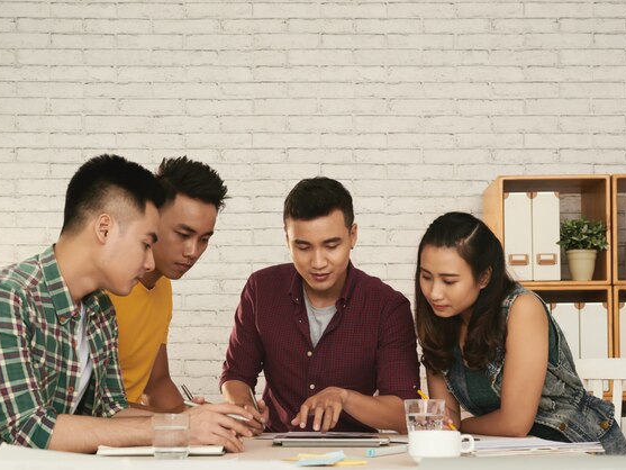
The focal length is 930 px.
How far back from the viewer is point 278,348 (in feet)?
8.74

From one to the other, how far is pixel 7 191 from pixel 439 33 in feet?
6.42

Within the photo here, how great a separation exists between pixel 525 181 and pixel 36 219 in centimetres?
203

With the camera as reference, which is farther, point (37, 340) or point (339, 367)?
point (339, 367)

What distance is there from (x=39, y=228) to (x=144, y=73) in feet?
2.61

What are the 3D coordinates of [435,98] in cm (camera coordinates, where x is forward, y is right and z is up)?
(394, 52, 58)

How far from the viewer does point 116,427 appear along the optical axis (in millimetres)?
1692

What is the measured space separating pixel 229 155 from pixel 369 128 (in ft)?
1.97

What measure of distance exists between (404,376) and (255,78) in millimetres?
1856

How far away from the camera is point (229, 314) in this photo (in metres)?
3.90

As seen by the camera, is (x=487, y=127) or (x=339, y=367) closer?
(x=339, y=367)

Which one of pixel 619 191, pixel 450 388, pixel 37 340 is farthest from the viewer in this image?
pixel 619 191

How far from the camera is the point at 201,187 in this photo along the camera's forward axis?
2504mm

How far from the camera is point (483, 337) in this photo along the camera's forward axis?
7.44ft

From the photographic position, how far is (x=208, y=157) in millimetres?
3940

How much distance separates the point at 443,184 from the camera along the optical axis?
3.92 metres

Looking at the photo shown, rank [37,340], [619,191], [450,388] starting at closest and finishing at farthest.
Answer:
[37,340] < [450,388] < [619,191]

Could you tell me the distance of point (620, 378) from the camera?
2441 millimetres

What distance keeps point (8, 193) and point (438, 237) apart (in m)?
2.27

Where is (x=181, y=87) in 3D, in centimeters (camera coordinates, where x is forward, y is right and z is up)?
(396, -56, 63)

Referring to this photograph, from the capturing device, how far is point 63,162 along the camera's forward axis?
395 centimetres

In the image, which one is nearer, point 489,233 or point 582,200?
point 489,233

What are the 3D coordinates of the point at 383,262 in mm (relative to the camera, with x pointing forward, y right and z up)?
(3909, 297, -116)
